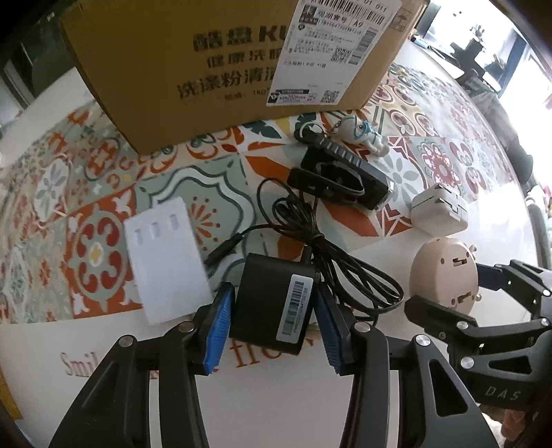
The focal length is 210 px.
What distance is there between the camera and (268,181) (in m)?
0.16

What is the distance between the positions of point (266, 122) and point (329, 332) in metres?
0.17

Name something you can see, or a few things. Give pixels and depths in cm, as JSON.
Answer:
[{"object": "cardboard box", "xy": [207, 69], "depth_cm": 9.9}, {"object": "flat white plastic block", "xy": [166, 258], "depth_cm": 12.2}, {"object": "worktop", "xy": [242, 396], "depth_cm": 11.7}]

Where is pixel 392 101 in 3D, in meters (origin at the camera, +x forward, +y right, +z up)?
(0.211, 0.160, 0.179)

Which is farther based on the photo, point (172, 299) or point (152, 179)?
point (152, 179)

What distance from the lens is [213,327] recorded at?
0.08 m

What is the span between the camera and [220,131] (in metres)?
0.17

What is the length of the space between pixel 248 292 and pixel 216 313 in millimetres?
24

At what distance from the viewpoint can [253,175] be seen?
15.9 cm

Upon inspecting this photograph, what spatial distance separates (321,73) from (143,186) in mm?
172

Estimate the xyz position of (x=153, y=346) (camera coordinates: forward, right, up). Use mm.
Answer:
(66, -48, -44)

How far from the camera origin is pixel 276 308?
103mm

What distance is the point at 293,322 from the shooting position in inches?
4.03

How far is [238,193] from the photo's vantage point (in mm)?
154

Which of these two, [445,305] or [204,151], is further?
[204,151]

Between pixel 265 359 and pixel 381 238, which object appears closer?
pixel 265 359

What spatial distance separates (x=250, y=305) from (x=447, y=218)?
0.510ft

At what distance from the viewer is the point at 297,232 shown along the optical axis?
140 mm
